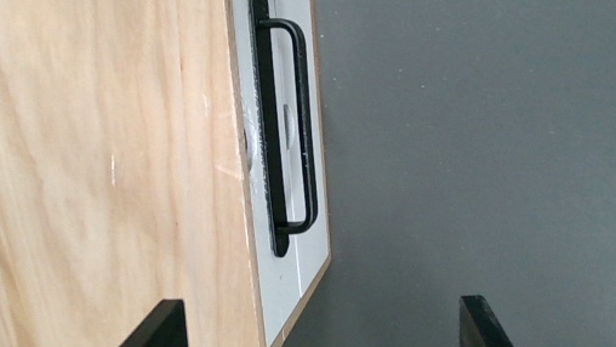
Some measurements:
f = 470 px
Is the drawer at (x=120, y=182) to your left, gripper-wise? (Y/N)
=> Y
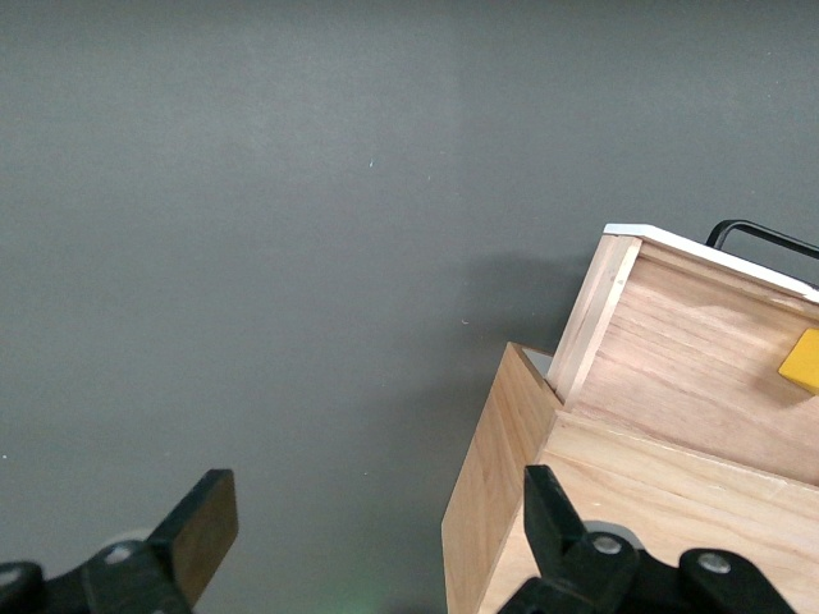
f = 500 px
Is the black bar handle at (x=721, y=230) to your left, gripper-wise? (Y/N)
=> N
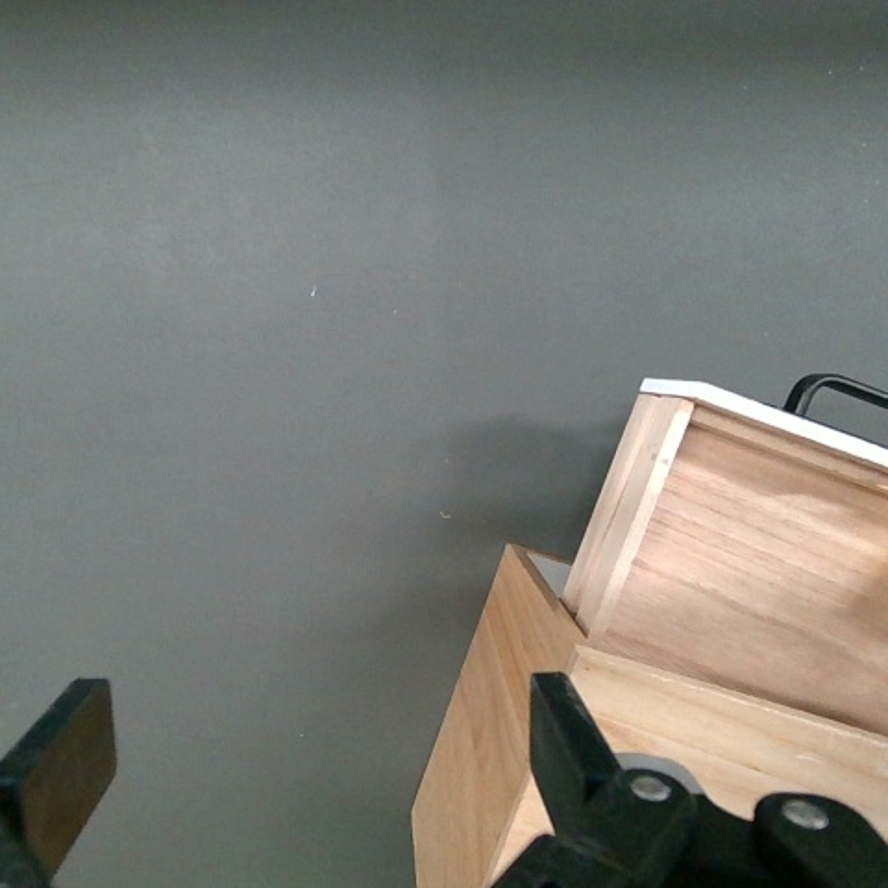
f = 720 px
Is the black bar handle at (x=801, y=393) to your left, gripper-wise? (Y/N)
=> N
